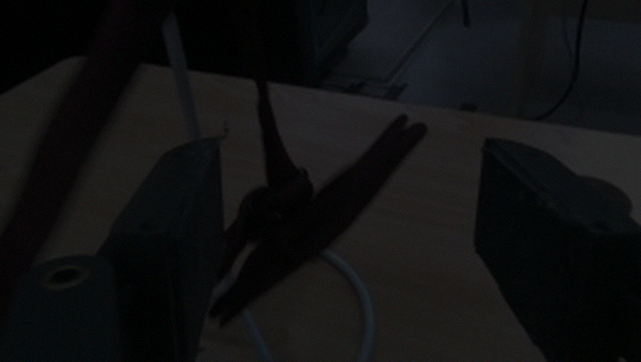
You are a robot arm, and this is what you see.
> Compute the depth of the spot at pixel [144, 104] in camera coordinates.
0.497 m
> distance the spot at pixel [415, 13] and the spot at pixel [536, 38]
0.913 m
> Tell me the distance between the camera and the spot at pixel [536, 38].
1.531 m
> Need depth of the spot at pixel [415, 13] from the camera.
2.356 m
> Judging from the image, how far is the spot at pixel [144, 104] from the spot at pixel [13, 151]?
0.117 m
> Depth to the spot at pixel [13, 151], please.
0.452 m
